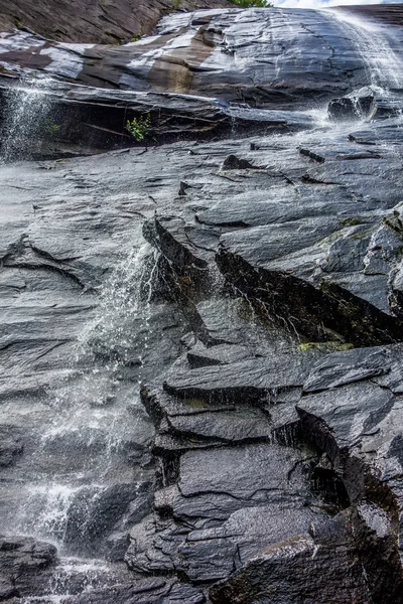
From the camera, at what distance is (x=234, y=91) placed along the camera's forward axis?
20609 millimetres

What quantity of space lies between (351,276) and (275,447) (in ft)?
9.36

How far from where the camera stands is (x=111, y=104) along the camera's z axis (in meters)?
17.9

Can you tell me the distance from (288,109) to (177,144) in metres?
5.39

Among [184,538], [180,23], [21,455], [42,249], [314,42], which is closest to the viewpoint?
[184,538]

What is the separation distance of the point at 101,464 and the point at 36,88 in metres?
15.3

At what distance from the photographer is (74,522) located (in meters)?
6.54

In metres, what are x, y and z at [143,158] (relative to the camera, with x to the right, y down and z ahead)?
(-1.85, -4.58, 16.64)

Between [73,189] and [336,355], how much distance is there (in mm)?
9997

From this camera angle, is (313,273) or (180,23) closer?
(313,273)

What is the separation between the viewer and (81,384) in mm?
8602

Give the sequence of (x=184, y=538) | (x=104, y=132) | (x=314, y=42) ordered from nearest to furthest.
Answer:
(x=184, y=538) < (x=104, y=132) < (x=314, y=42)

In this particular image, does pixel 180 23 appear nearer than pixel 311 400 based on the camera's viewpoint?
No

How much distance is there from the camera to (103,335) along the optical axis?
9.48m

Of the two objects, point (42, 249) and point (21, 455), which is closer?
point (21, 455)

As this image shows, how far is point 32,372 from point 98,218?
4.91 meters

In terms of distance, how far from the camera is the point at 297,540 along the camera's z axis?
16.1ft

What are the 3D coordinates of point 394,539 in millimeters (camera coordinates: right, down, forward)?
(1585, 1950, 4285)

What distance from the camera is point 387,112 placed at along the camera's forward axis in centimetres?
1708

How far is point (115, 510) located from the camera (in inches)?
261

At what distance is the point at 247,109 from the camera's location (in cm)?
1877

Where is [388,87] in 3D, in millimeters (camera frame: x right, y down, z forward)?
(7414, -8533, 20688)

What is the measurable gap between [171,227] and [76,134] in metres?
9.92
